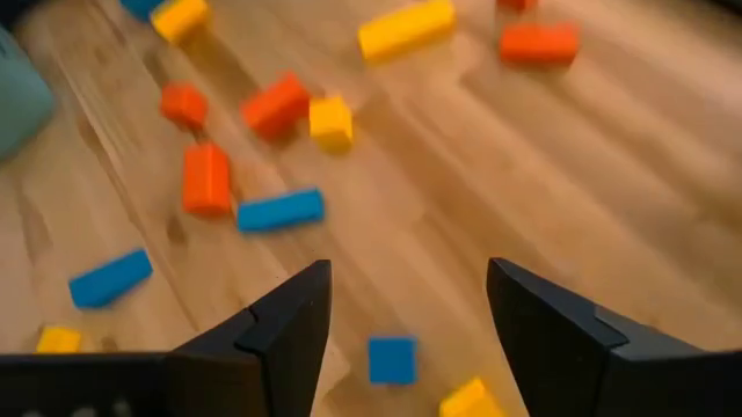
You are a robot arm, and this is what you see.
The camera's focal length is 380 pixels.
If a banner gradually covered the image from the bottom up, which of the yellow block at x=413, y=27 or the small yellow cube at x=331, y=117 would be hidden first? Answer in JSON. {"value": "the small yellow cube"}
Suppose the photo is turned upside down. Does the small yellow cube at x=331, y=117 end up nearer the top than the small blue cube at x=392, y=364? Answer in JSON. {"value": "no"}
